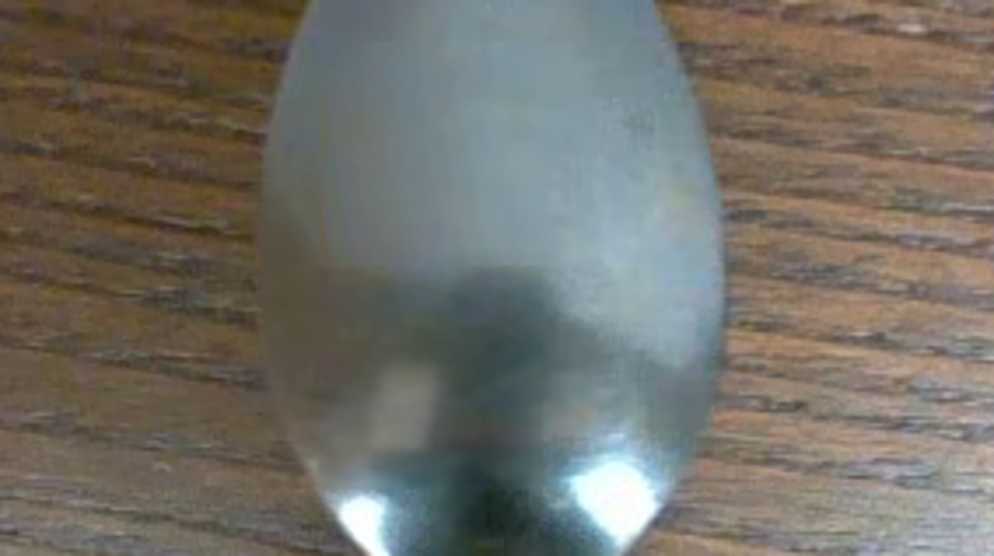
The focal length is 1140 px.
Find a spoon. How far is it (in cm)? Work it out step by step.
Pixel: (491, 208)
Opposite edges: (306, 461), (684, 461)
Span in the image = 684 - 306 = 378 px
Real span ~ 2.6 cm
Distance = focal length * real span / span in the image = 1140 * 2.6 / 378 = 7.8 cm
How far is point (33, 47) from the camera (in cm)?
7.5
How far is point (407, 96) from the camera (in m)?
0.070
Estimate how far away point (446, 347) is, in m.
0.074
